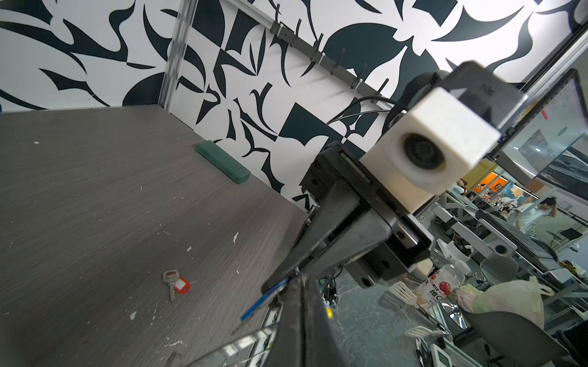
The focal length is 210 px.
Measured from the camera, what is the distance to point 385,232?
0.126 metres

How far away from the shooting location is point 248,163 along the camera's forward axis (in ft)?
2.815

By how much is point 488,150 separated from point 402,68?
26.24 inches

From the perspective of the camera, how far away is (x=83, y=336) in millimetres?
276

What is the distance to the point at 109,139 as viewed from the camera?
54.6 cm

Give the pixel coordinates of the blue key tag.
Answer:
(260, 303)

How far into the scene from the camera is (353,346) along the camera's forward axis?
18.43 inches

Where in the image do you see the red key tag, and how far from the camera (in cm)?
[182, 285], 38.1 cm

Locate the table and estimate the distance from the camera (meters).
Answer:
[95,190], 0.427 meters

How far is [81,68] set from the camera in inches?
21.76

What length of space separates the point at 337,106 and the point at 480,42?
41.0 centimetres

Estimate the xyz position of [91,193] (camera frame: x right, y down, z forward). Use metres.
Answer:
(-0.429, 0.035, 0.419)

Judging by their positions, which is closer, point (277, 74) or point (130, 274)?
point (130, 274)

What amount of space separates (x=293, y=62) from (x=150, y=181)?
1.771ft

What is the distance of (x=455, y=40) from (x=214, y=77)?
788mm

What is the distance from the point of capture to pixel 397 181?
5.59 inches

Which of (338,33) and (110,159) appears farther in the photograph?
(338,33)

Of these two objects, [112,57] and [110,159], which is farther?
[112,57]

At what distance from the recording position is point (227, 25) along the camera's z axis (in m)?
0.706

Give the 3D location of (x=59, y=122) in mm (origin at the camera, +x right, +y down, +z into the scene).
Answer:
(-596, -121, 503)
